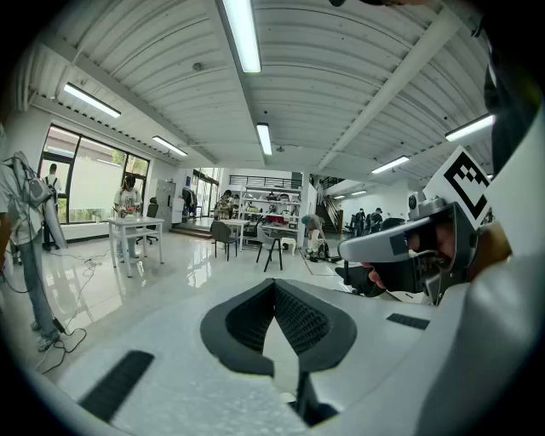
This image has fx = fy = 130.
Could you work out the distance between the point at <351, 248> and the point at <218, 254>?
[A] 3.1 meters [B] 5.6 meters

A

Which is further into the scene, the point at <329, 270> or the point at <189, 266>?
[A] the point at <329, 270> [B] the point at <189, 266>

A

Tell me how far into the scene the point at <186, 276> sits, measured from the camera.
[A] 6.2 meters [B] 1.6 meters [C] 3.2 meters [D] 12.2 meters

B

